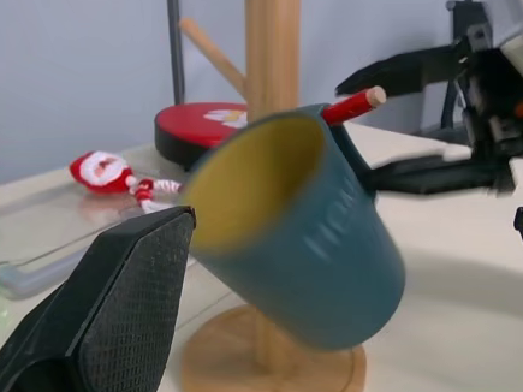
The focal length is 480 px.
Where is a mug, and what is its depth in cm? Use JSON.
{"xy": [291, 231], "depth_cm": 19.0}
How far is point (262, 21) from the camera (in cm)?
23.7
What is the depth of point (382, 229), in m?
0.238
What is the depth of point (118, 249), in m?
0.073
